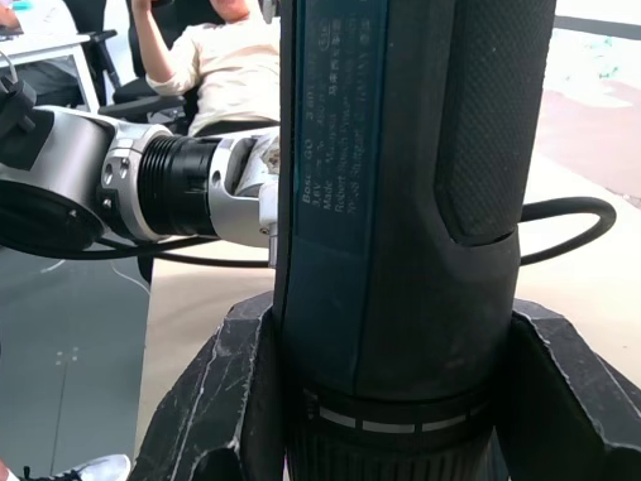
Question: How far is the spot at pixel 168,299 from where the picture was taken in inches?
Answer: Approximately 13.3 in.

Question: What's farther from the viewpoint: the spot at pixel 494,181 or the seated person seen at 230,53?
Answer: Farther: the seated person seen at 230,53

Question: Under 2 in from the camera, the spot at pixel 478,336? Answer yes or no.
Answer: No

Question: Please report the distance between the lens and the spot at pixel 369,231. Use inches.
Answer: 2.5 in.

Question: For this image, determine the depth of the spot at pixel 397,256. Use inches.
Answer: 2.5 in from the camera.

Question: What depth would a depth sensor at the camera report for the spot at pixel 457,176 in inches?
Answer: Close to 2.4 in.

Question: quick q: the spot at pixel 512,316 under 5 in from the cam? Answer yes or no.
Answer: Yes

